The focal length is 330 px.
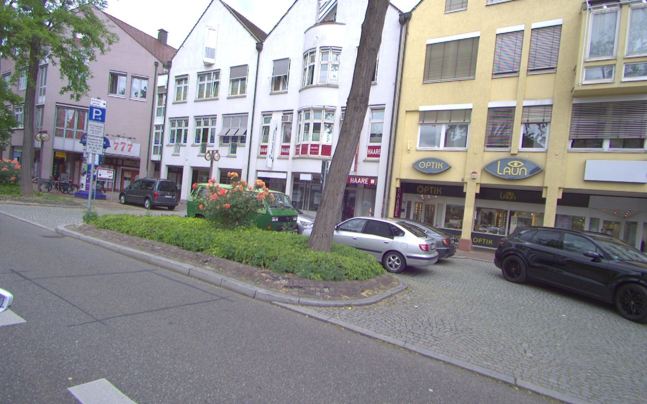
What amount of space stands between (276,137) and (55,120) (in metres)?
22.6

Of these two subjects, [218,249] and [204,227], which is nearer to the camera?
[218,249]

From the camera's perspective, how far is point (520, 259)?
952 centimetres

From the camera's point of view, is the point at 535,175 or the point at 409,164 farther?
the point at 409,164

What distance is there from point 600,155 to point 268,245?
14.3 metres

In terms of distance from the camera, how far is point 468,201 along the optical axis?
52.1 ft

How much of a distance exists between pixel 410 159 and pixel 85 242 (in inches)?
567

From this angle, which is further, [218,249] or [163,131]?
[163,131]

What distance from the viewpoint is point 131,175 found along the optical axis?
33.9 metres

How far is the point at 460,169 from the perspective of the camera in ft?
53.3

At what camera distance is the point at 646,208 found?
1449 centimetres

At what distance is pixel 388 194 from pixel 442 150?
11.3ft

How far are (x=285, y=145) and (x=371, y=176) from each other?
257 inches

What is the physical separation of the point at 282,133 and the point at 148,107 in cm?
1702

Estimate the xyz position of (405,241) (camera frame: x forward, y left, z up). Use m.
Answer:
(9.20, -2.22, -0.82)

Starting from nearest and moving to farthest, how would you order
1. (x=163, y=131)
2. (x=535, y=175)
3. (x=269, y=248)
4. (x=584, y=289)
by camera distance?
(x=269, y=248) → (x=584, y=289) → (x=535, y=175) → (x=163, y=131)

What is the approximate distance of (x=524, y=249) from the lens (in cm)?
938

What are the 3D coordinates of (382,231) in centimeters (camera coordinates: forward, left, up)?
(964, -168, -56)

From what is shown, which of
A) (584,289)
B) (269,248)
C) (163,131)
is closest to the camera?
(269,248)

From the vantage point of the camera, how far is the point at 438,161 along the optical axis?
16605 millimetres

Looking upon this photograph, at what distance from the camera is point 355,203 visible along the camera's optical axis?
22.7m

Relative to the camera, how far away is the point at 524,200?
16768 millimetres

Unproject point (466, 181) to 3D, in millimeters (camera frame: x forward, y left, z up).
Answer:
(15977, -6799, 1356)
